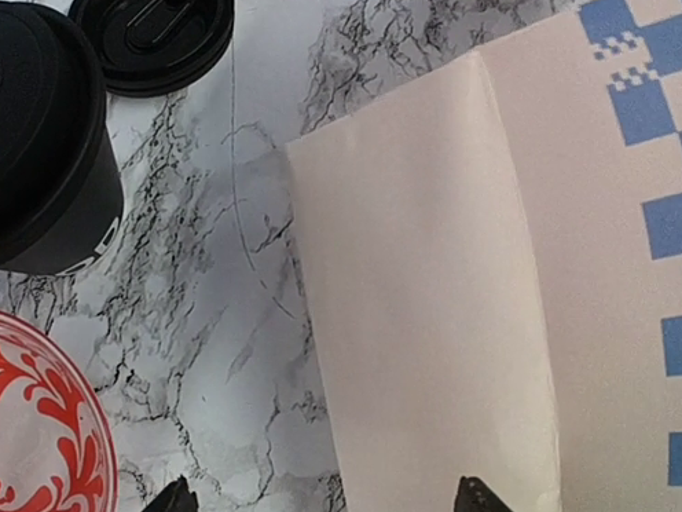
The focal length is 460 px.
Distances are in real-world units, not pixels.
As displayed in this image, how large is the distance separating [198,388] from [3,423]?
3.90 inches

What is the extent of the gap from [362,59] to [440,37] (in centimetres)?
6.4

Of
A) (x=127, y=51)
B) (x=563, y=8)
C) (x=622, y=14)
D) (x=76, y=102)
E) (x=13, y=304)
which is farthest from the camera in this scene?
(x=563, y=8)

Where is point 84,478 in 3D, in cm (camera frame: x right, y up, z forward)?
(-11.1, -9.7, 16.5)

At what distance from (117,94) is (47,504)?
0.670 feet

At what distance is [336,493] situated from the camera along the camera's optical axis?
21.4 cm

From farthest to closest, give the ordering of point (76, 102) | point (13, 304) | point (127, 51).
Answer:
1. point (127, 51)
2. point (13, 304)
3. point (76, 102)

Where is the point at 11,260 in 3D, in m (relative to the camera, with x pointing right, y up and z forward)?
(-0.094, -0.001, 0.110)

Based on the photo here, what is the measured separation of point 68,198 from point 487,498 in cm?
12.5

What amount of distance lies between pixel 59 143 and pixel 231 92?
5.90 inches

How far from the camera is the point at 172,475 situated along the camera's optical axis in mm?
196

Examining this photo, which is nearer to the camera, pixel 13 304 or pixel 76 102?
pixel 76 102

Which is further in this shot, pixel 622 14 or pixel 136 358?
pixel 136 358

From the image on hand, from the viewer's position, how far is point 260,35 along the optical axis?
0.251 meters

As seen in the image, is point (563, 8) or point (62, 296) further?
point (563, 8)

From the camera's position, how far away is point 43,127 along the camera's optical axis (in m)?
0.097

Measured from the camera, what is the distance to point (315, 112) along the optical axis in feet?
0.819

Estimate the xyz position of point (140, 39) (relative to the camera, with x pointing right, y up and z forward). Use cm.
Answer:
(-10.6, 11.7, 21.4)

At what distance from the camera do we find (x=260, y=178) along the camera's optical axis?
0.235m

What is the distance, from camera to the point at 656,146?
8.1 centimetres

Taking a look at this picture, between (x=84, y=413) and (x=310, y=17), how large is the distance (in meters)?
0.251

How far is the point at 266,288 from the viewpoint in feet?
0.738

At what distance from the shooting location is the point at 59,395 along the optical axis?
173mm
